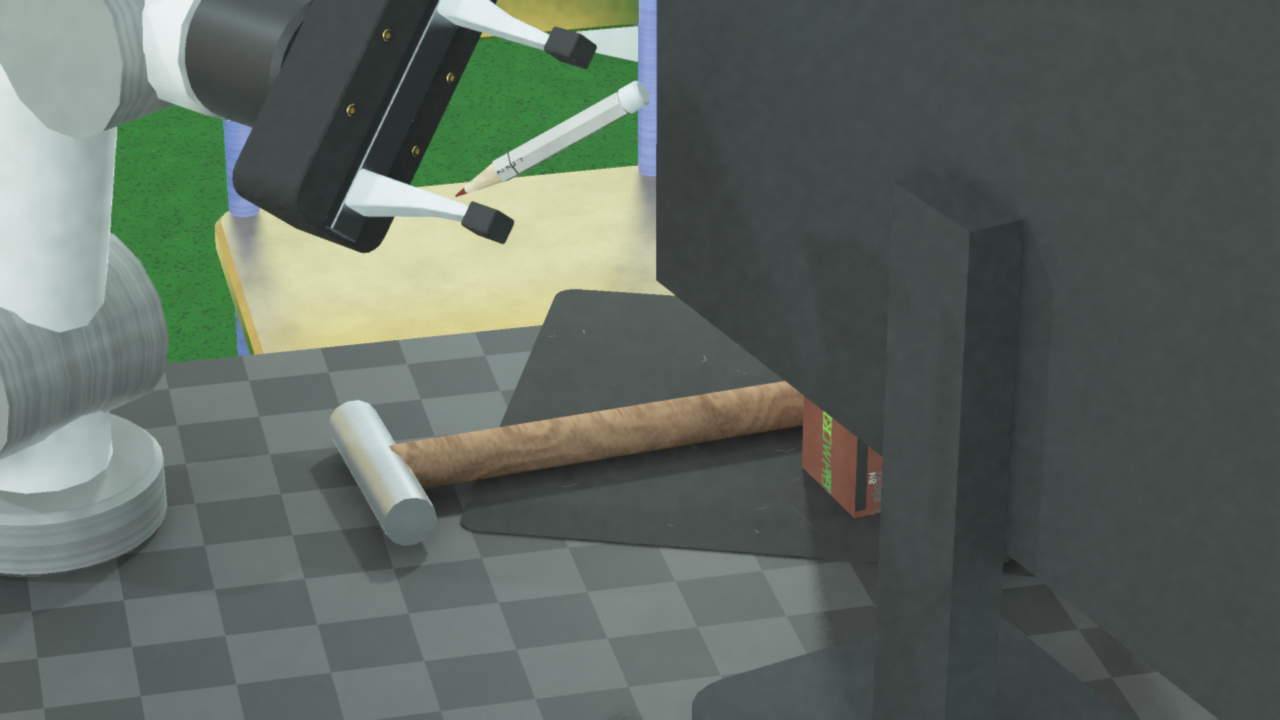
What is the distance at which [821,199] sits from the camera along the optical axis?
1378 mm

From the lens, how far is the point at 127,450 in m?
1.583

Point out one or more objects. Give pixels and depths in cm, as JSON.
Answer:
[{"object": "pencil", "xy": [561, 137], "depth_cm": 124.1}]

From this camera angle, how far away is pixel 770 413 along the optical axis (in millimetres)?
1658

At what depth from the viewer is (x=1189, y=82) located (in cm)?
112.4

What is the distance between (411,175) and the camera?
1322mm

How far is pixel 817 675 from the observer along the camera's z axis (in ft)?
4.734

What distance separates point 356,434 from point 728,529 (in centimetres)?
19.8

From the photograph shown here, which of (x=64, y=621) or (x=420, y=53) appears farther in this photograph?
(x=64, y=621)

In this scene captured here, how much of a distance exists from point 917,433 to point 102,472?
46.4 centimetres

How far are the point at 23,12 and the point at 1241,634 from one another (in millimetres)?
595

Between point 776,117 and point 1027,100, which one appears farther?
point 776,117

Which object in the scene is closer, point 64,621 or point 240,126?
point 64,621

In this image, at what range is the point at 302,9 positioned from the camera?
1.311 meters

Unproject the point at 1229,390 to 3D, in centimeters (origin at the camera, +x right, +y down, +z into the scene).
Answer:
(21.2, 1.1, 114.3)

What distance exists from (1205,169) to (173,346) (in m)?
2.628

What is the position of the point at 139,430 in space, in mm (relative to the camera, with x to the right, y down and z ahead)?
(-253, 36, 1603)

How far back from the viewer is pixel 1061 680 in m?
1.439
